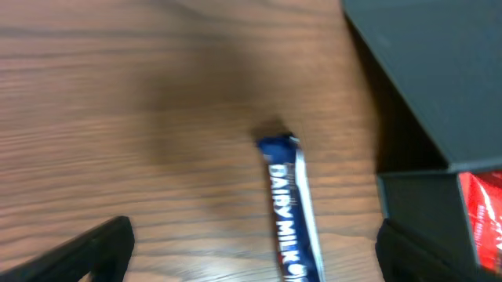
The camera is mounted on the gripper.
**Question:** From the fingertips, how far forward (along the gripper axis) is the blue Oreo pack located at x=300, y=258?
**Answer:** 2.4 inches

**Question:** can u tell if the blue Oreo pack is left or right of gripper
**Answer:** Right

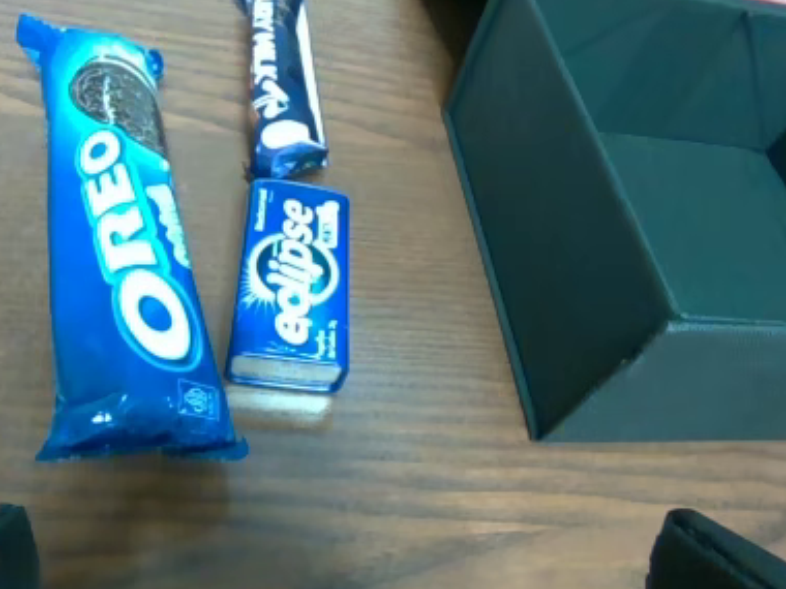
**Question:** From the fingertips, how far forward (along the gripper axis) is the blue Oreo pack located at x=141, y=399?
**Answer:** 3.1 inches

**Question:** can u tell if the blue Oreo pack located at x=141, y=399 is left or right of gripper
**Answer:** Left

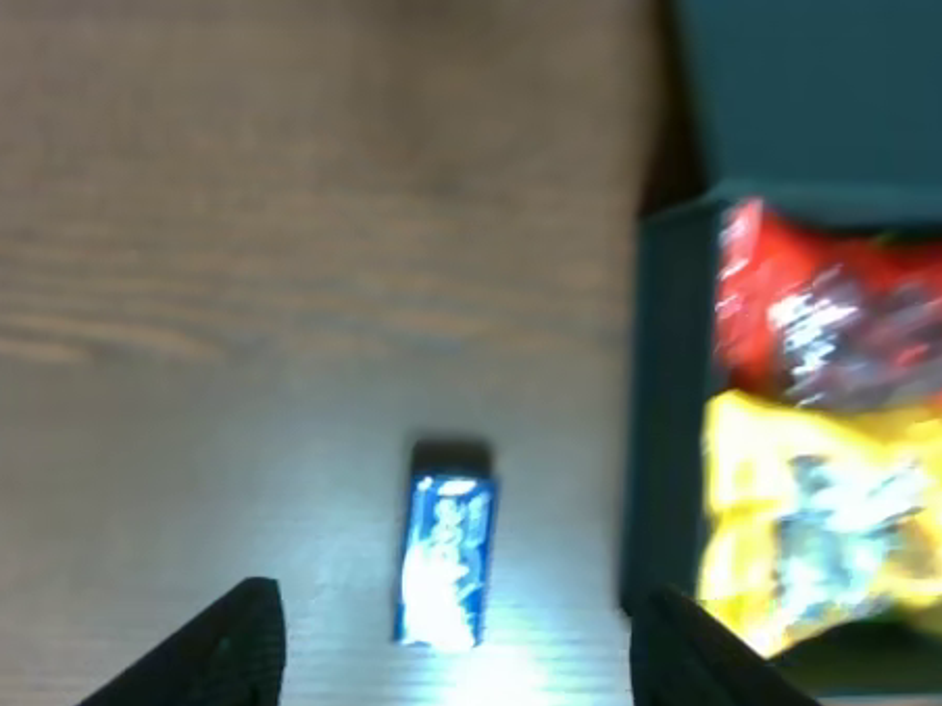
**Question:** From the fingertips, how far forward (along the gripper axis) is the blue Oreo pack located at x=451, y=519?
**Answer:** 6.3 inches

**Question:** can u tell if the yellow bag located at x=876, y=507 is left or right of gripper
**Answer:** Right

